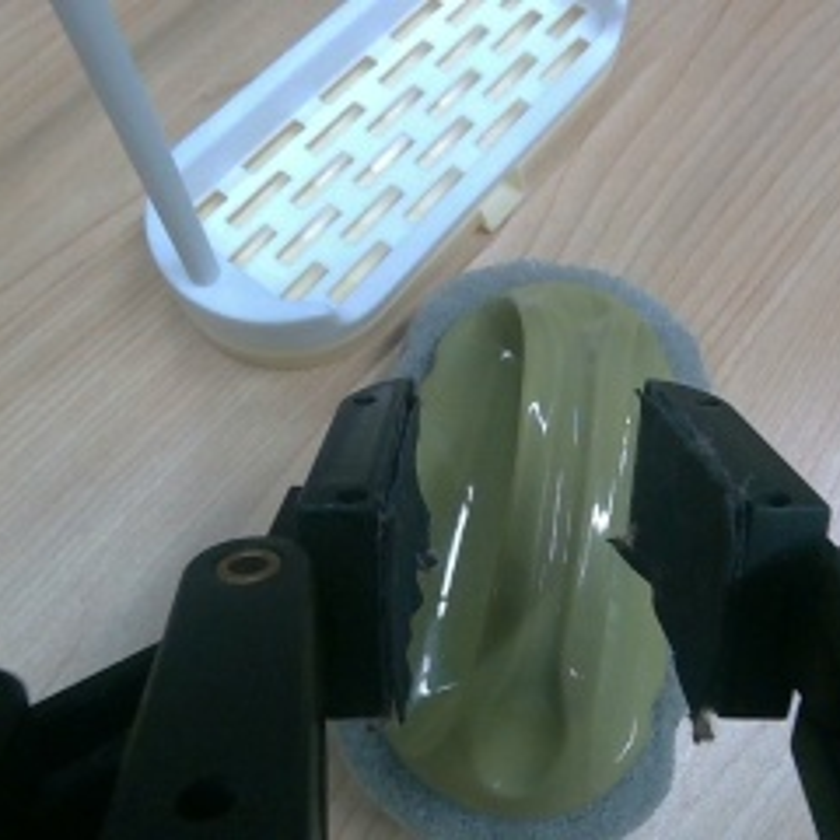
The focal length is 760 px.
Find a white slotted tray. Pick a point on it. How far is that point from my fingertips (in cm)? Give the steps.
Where the fingertips would meet: at (523, 471), depth ≈ 11.4 cm
White slotted tray: at (358, 148), depth ≈ 21.5 cm
Ahead = object depth − fingertip depth = 21.5 − 11.4 = 10.1 cm
Right of the fingertips ≈ -3.8 cm
Down from the fingertips ≈ -8.4 cm
Distance = √(ahead² + right² + down²) = √(10.1² + (-3.8)² + (-8.4)²) = 13.7 cm
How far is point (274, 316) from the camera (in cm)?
18.1
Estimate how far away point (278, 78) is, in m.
0.21
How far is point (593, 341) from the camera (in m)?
0.16
